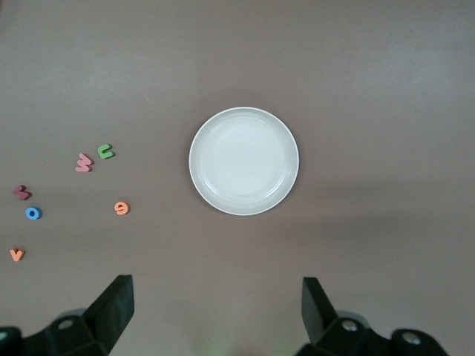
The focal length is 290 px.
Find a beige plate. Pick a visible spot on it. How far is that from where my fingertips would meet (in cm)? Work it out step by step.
Where the fingertips would meet: pixel (220, 283), depth ≈ 16.4 cm
Beige plate: pixel (244, 160), depth ≈ 53.8 cm
Ahead = object depth - fingertip depth = 53.8 - 16.4 = 37.4 cm
Right of the fingertips ≈ 2.0 cm
Down from the fingertips ≈ -9.5 cm
Distance = √(ahead² + right² + down²) = √(37.4² + 2.0² + (-9.5)²) = 38.6 cm
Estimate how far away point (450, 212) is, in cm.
56.4
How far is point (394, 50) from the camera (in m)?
0.505
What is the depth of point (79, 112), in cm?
52.4
